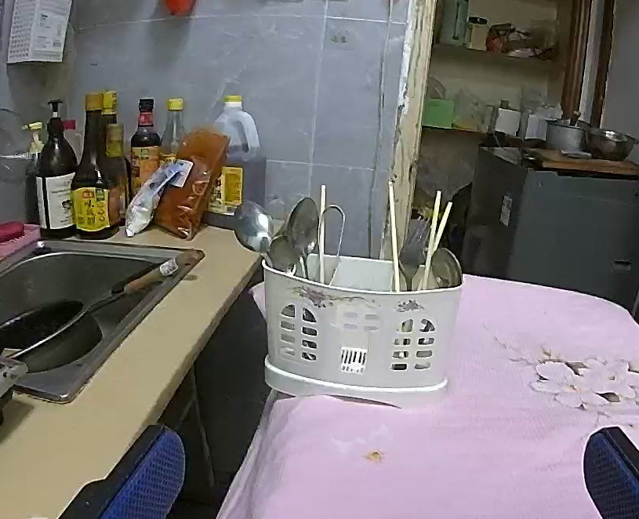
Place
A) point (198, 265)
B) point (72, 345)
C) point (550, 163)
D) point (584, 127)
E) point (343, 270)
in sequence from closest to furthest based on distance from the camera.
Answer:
point (343, 270)
point (72, 345)
point (198, 265)
point (550, 163)
point (584, 127)

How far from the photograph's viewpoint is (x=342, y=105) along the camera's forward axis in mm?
904

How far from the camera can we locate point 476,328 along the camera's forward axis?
0.607 m

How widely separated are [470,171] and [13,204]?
1.857 metres

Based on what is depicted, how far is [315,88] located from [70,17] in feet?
1.986

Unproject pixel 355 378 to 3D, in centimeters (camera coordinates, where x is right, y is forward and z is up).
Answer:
(3.3, 44.4, -11.2)

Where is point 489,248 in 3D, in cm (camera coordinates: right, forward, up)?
(55.3, 151.1, 3.9)

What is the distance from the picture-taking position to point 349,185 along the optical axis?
0.956 meters

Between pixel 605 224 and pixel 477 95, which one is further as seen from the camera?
pixel 477 95

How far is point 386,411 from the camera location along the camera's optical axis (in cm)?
43.8

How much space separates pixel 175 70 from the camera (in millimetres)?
919

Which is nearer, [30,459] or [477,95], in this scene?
[30,459]

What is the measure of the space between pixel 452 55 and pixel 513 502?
6.986 ft

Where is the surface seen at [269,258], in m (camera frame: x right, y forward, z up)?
(-0.047, 0.453, 0.001)

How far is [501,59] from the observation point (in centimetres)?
202.8

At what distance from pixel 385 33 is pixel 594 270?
97.8 centimetres

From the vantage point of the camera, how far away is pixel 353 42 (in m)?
0.860

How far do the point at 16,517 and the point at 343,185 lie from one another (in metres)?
0.813

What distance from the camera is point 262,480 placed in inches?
13.97

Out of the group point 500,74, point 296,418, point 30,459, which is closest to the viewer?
point 30,459

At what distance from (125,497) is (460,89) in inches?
90.36

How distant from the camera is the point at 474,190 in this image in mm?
1709

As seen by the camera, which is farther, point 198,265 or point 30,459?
point 198,265
